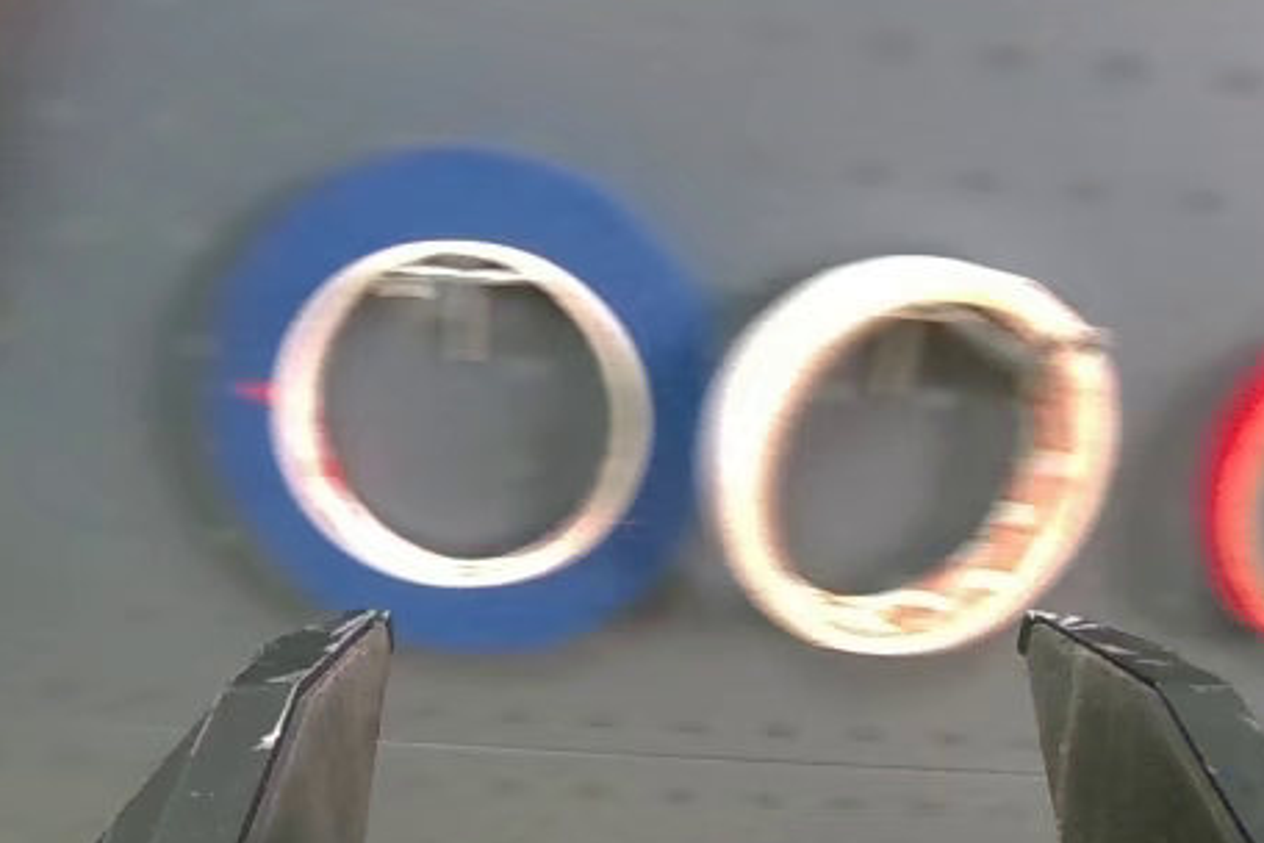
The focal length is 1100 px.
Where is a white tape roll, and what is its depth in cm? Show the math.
Location: (977, 594)
Endpoints: (853, 651), (957, 263)
Span in the image = sqrt((957 - 853)^2 + (651 - 263)^2) = 402 px
Real span: about 7.9 cm
Distance from the camera = focal length * real span / span in the image = 1100 * 7.9 / 402 = 21.6 cm
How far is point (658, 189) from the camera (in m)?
0.208
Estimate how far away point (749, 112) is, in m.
0.202
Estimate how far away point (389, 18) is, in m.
0.194
